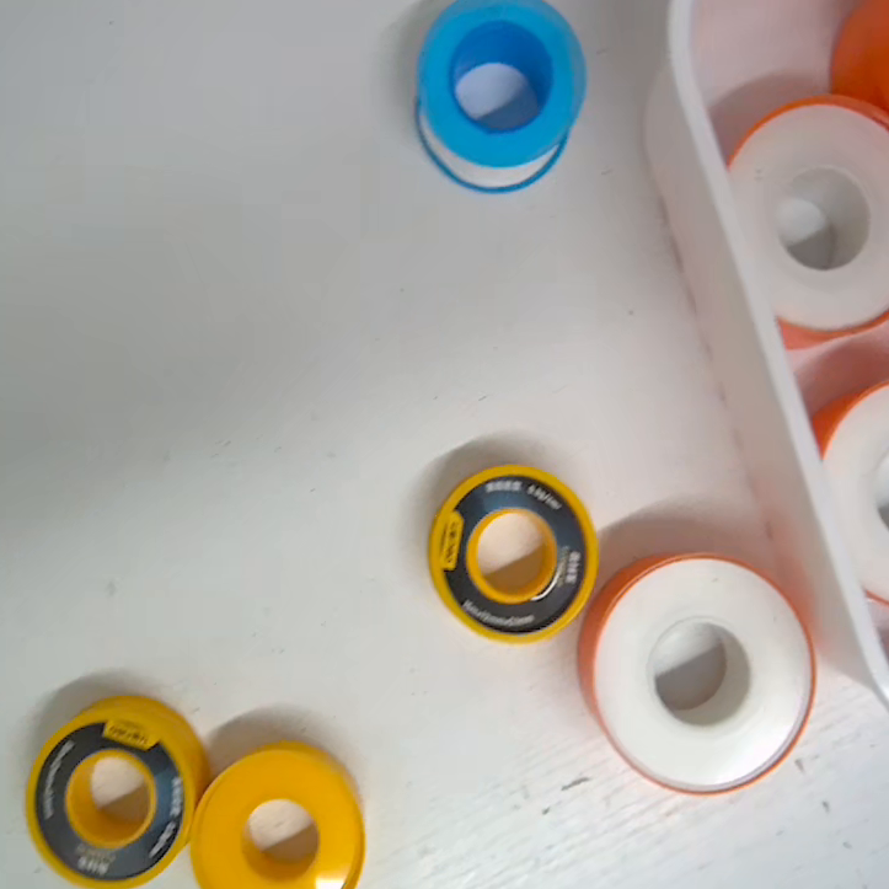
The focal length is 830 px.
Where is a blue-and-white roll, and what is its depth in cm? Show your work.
Location: (499, 35)
Edge pixels: (417, 90), (584, 90)
Size in pixels = 584 - 417 = 167 px
True size ~ 5.3 cm
Distance = focal length * true size / size in pixels = 830 * 5.3 / 167 = 26.3 cm
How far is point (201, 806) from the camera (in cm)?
26.4
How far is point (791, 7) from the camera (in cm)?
27.9
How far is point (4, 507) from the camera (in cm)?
28.2
